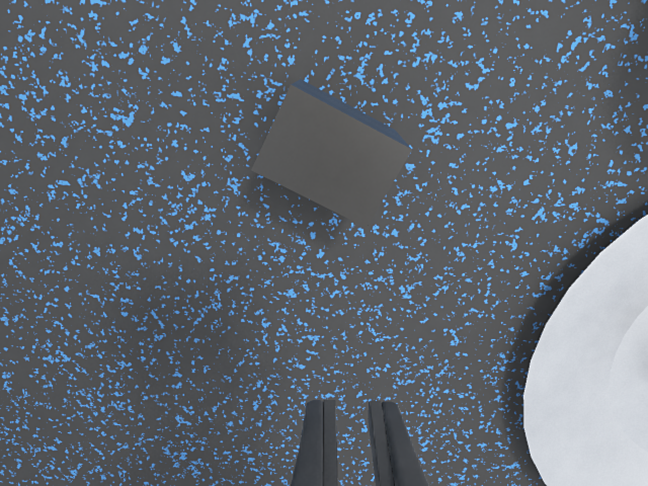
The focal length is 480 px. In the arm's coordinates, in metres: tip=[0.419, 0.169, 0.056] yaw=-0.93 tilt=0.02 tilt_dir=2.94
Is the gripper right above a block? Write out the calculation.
Block: at (331, 153)
Going straight down, the gripper lands at: (341, 211)
Error right in the image ≈ -0.005 m
Error up in the image ≈ 0.035 m
Image right, in the arm's axes = (cos(yaw), sin(yaw)) = (cos(-0.93), sin(-0.93)) = (0.598, -0.802)
Image up, in the arm's axes = (-sin(yaw), cos(yaw)) = (0.802, 0.598)
Move = error right × image right + error up × image up = -0.005 × (0.598, -0.802) + 0.035 × (0.802, 0.598) = (0.025, 0.025) m
Goal = tip + move = (0.419, 0.169) + (0.025, 0.025) = (0.444, 0.194) m
Distance to move = √(0.025² + 0.025²) = 0.035 m
Lined up (within 0.02 m)? 0.035 ≥ 0.02, so no
